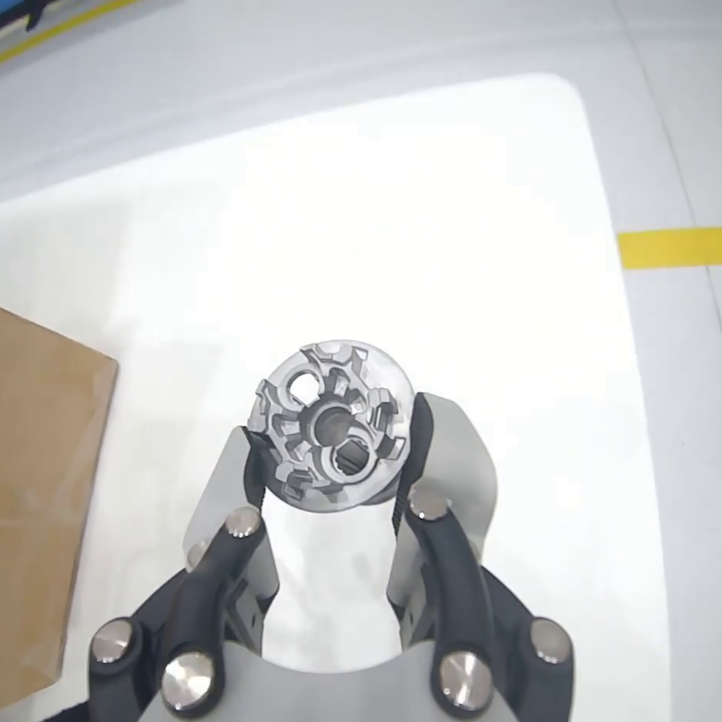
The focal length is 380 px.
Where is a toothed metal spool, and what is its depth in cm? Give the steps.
Pixel: (331, 416)
Edges: (320, 511), (337, 340)
Apparent size = √((337 - 320)² + (511 - 340)²) = 172 px
Actual size ≈ 5.3 cm
Distance from the camera = focal length × actual size / apparent size = 380 × 5.3 / 172 = 11.7 cm
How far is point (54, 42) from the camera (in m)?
1.512
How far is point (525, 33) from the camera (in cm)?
101.5
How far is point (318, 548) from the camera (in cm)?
22.6
